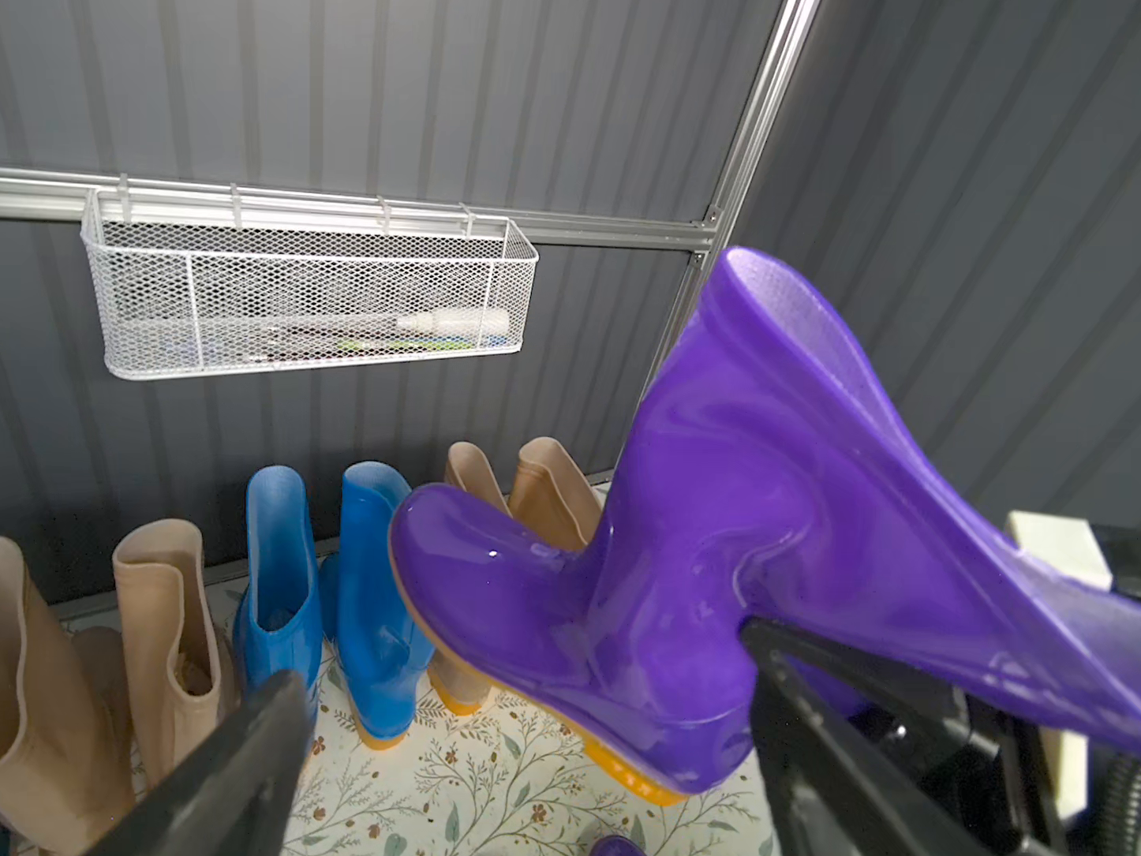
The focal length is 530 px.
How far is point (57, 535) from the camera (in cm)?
60.2
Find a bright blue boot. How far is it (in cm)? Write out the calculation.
Location: (386, 652)
Edges: (353, 466), (395, 744)
Size in pixels = sqrt((395 - 353)^2 + (744 - 466)^2) = 281 px
Physical size: about 29.0 cm
Distance = focal length * physical size / size in pixels = 530 * 29.0 / 281 = 54.7 cm
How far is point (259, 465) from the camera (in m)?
0.684
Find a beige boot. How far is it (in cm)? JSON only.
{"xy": [33, 718], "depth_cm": 31.3}
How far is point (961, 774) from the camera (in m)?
0.195
